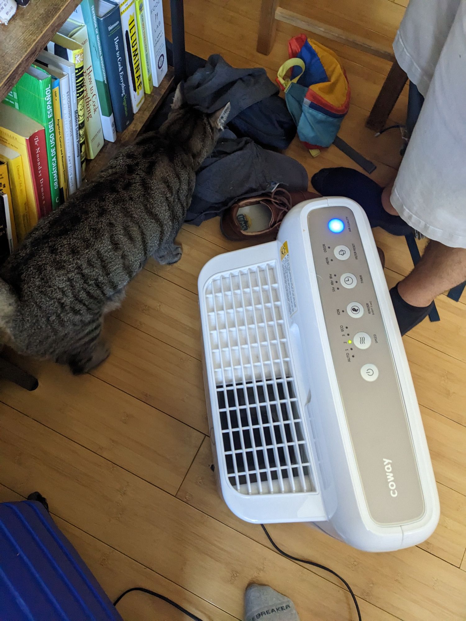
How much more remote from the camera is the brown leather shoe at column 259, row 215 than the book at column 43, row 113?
0.34 m
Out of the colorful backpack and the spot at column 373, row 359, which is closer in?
the spot at column 373, row 359
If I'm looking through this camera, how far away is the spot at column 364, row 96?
1.36 m
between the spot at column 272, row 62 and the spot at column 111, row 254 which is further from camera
the spot at column 272, row 62
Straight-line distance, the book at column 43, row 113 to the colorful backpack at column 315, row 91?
0.59 m
